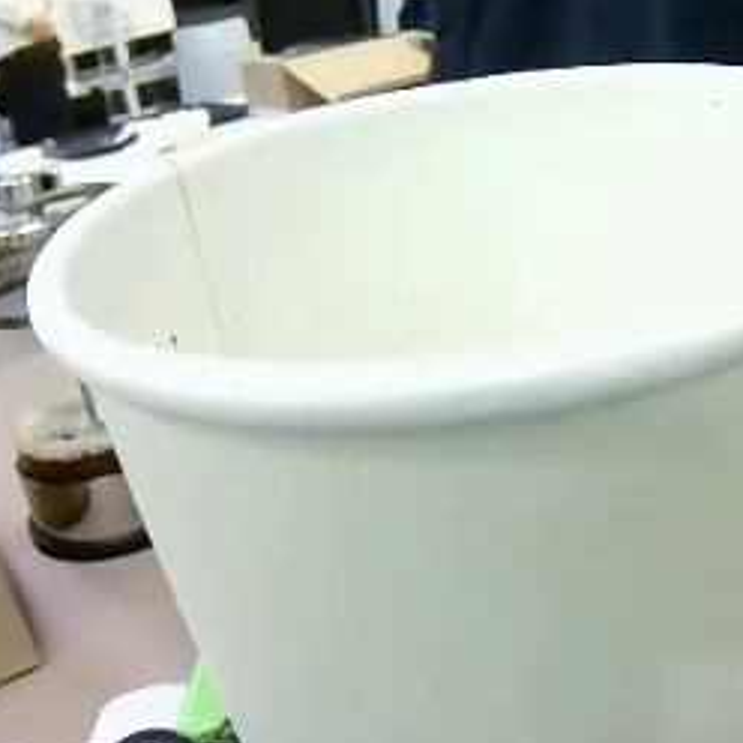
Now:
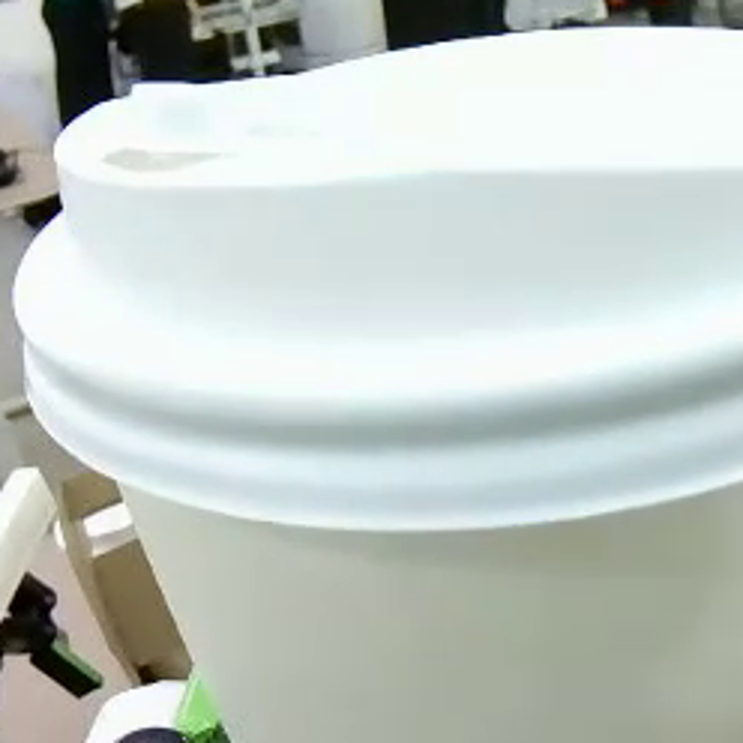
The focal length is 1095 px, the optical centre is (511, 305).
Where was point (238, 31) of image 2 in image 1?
[116, 89]
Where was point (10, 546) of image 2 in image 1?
out of view
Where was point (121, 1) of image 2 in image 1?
out of view
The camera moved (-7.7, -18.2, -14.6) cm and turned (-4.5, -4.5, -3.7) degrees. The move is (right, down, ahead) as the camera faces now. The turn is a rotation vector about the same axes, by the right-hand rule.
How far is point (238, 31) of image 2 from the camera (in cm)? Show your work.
Same point in image 1: (116, 89)
Lens distortion: too large to triangulate
Estimated depth ≈ 506.7 cm
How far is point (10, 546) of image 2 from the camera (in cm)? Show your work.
Same point in image 1: out of view, so can't triangulate
Estimated depth ≈ 42.1 cm
